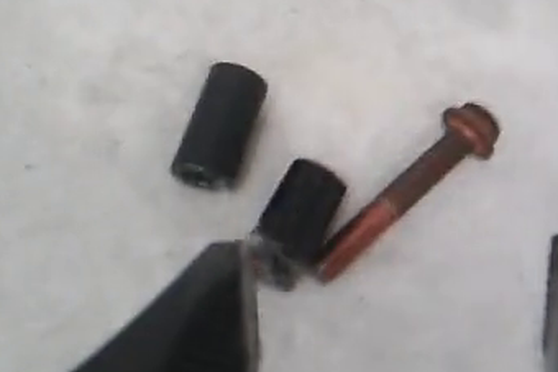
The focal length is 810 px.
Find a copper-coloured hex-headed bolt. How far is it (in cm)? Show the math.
Pixel: (470, 131)
Endpoints: (327, 244), (491, 115)
Size in pixels = sqrt((491 - 327)^2 + (244 - 115)^2) = 209 px
Actual size ≈ 6.4 cm
Distance = focal length * actual size / size in pixels = 810 * 6.4 / 209 = 24.8 cm
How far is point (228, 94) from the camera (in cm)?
21.8
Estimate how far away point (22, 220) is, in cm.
20.4
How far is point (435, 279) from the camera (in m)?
0.231
